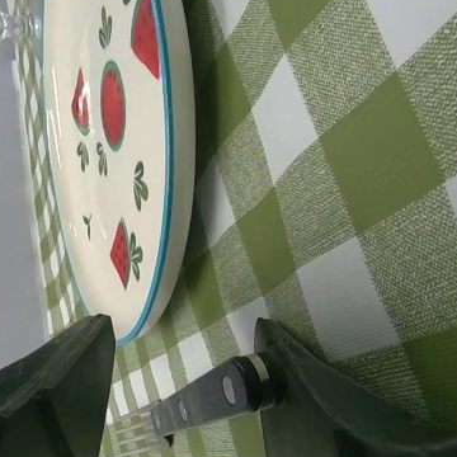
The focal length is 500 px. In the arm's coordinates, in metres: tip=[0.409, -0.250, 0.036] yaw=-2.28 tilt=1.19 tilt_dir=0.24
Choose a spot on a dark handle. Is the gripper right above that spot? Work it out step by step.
Dark handle: pixel (235, 387)
Spot straight below the gripper: (247, 312)
Offset right in the image: about 0.030 m (measured parallel to the ground, though from here the point appears left of the landing spot)
Offset up in the image: about -0.006 m
Image right, in the arm's axes = (cos(yaw), sin(yaw)) = (cos(-2.28), sin(-2.28)) = (-0.651, -0.759)
Image up, in the arm's axes = (-sin(yaw), cos(yaw)) = (0.759, -0.651)
Move = offset right * image right + offset up * image up = 0.030 * (-0.651, -0.759) + (-0.006) * (0.759, -0.651) = (-0.024, -0.019) m
New position = tip + move = (0.409, -0.250) + (-0.024, -0.019) = (0.385, -0.269) m
Distance to move = sqrt((-0.024)^2 + (-0.019)^2) = 0.031 m
Lined up (within 0.02 m)? 0.031 >= 0.02, so no
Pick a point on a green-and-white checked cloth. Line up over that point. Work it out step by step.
Green-and-white checked cloth: pixel (396, 203)
Spot straight below the gripper: (247, 312)
Offset right in the image: about 0.054 m
Offset up in the image: about 0.043 m
Image right, in the arm's axes = (cos(yaw), sin(yaw)) = (cos(-2.28), sin(-2.28)) = (-0.651, -0.759)
Image up, in the arm's axes = (-sin(yaw), cos(yaw)) = (0.759, -0.651)
Move = offset right * image right + offset up * image up = 0.054 * (-0.651, -0.759) + 0.043 * (0.759, -0.651) = (-0.003, -0.069) m
New position = tip + move = (0.409, -0.250) + (-0.003, -0.069) = (0.406, -0.319) m
Distance to move = sqrt((-0.003)^2 + (-0.069)^2) = 0.069 m
Lined up to begin with (within 0.02 m)? 0.069 >= 0.02, so no
